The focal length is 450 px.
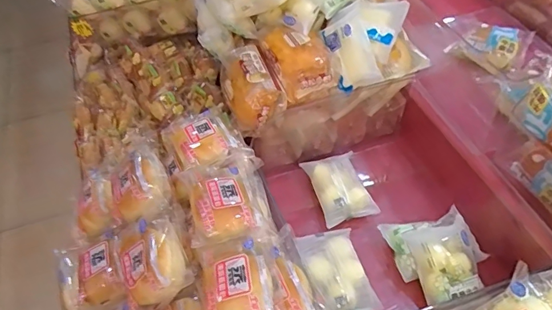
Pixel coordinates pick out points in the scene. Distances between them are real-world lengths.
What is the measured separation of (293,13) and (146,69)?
1.036ft

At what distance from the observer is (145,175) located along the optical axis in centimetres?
55.1

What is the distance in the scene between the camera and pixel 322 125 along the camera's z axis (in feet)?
2.453

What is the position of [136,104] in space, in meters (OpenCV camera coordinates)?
(-0.273, -0.099, 0.851)

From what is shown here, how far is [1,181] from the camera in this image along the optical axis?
1.951 meters

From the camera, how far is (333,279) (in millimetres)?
638

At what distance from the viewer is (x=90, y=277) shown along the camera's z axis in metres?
0.534

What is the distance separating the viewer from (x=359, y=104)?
0.756m

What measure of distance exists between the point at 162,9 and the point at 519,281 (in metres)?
0.706

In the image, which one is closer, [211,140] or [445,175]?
[211,140]

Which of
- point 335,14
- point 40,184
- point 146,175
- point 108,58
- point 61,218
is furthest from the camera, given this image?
point 40,184

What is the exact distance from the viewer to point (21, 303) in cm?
162.6

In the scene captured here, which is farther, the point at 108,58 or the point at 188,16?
the point at 108,58

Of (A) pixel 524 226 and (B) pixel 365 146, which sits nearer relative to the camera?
(A) pixel 524 226

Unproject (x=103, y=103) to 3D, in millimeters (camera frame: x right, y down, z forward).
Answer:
(-341, -102, 858)

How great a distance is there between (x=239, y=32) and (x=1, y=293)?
1.500 metres

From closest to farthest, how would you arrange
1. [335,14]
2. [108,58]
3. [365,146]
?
[335,14] → [365,146] → [108,58]

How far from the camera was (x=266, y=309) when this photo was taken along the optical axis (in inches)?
17.38

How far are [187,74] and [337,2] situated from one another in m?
0.297

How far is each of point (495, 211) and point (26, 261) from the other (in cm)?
163.5

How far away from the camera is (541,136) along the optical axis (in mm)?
556

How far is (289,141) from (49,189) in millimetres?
1490

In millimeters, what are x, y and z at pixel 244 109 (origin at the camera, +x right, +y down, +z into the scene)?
(-48, -70, 684)
